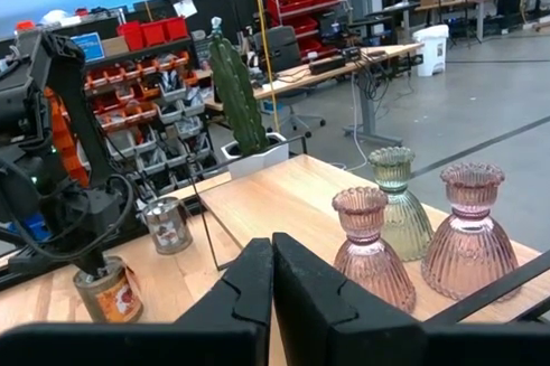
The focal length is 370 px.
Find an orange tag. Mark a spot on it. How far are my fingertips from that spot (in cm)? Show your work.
Where the fingertips would meet: pixel (270, 248), depth ≈ 10.9 cm
Orange tag: pixel (118, 300), depth ≈ 53.5 cm
Forward = object depth - fingertip depth = 53.5 - 10.9 = 42.6 cm
Right of the fingertips ≈ -18.1 cm
Down from the fingertips ≈ 15.0 cm
Distance = √(forward² + right² + down²) = √(42.6² + (-18.1)² + 15.0²) = 48.7 cm
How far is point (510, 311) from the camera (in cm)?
26.7
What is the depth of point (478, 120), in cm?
298.8
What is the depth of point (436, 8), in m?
4.669
